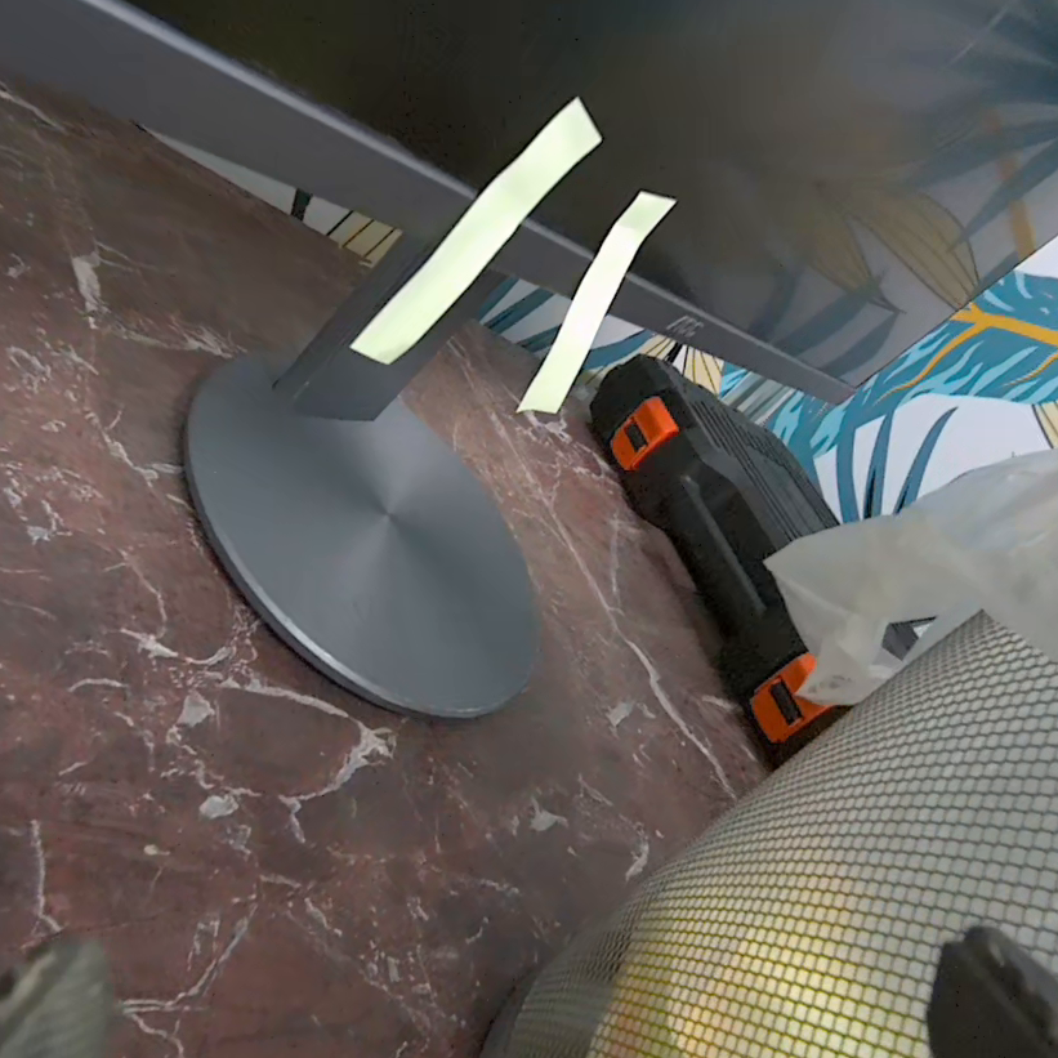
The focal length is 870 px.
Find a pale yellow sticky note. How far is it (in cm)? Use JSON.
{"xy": [567, 137], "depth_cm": 20.5}
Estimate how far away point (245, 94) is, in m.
0.148
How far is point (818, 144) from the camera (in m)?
0.270
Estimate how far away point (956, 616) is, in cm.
21.5
